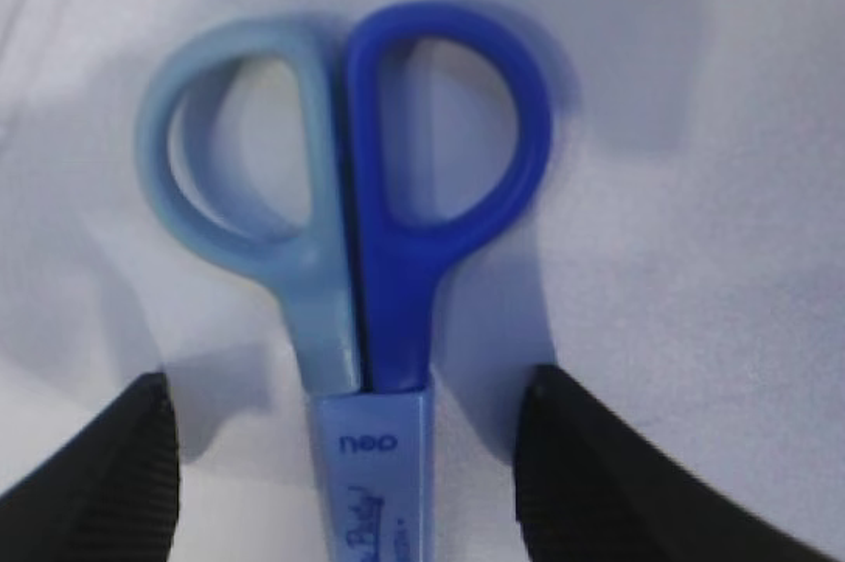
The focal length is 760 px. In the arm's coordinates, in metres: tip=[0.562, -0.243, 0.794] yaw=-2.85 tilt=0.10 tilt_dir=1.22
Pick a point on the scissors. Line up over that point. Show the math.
Scissors: pixel (353, 281)
Going straight down, the gripper lands at: (343, 392)
Gap right in the image ~ 0.002 m
Gap up in the image ~ 0.023 m
Image right, in the arm's axes = (cos(yaw), sin(yaw)) = (cos(-2.85), sin(-2.85)) = (-0.958, -0.287)
Image up, in the arm's axes = (-sin(yaw), cos(yaw)) = (0.287, -0.958)
Move = gap right * image right + gap up * image up = 0.002 * (-0.958, -0.287) + 0.023 * (0.287, -0.958) = (0.005, -0.023) m
Goal = tip + move = (0.562, -0.243) + (0.005, -0.023) = (0.567, -0.266) m
Distance to move = sqrt(0.005**2 + (-0.023)**2) = 0.024 m
Lined up to begin with (within 0.02 m)? 0.024 >= 0.02, so no
